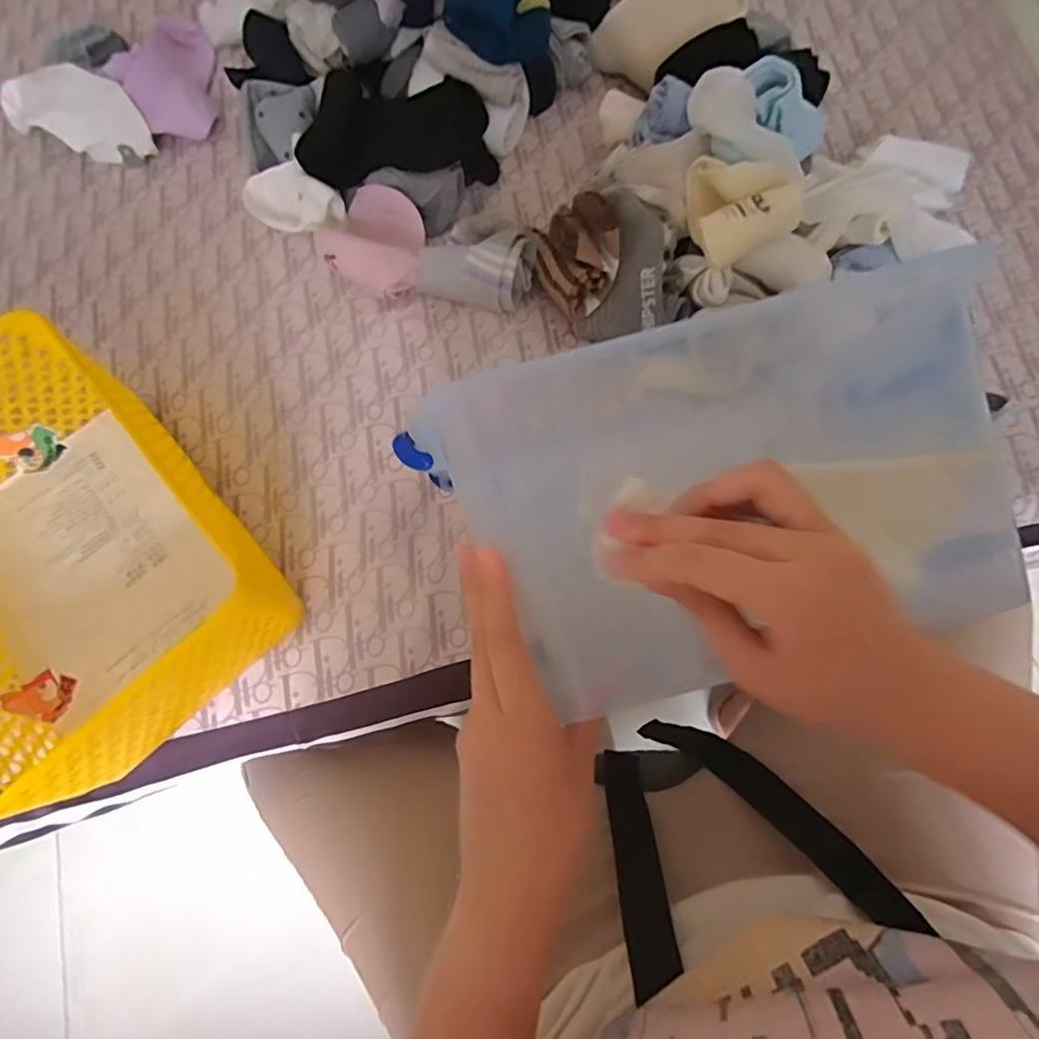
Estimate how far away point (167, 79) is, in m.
0.508
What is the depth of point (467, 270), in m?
0.458
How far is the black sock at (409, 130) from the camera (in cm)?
49.1
